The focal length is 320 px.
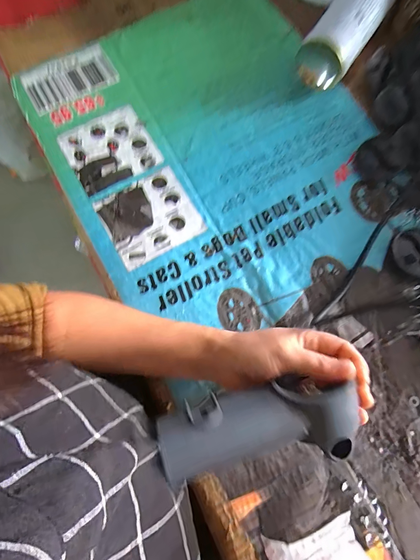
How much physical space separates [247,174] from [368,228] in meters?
0.16

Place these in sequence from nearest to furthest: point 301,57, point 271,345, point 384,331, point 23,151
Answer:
point 271,345
point 384,331
point 301,57
point 23,151

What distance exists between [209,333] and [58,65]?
42.1 cm

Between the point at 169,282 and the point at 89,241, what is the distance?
0.11 meters

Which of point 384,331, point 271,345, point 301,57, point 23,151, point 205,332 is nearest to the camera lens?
point 271,345

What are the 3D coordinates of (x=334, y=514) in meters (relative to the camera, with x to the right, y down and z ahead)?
(0.120, 0.225, 0.306)

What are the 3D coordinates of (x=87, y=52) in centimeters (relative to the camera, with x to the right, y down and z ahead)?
(-16.9, -31.6, 43.6)

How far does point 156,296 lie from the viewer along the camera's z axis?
35.1 centimetres

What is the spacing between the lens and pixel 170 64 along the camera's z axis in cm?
43.2

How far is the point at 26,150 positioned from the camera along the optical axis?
1040 millimetres

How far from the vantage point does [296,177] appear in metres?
0.39

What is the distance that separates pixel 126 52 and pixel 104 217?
0.24 metres

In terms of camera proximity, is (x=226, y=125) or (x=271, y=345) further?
(x=226, y=125)

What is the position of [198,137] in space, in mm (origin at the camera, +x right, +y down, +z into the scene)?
(-15, -185, 407)

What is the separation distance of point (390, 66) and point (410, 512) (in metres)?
0.52

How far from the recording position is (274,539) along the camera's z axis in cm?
30.0

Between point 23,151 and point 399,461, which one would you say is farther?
point 23,151

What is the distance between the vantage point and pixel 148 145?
0.40m

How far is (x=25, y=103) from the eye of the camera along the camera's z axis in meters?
0.41

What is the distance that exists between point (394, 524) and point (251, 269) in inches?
11.32

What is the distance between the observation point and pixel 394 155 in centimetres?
37.5

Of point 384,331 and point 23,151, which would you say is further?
point 23,151

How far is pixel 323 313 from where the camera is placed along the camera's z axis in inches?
13.51
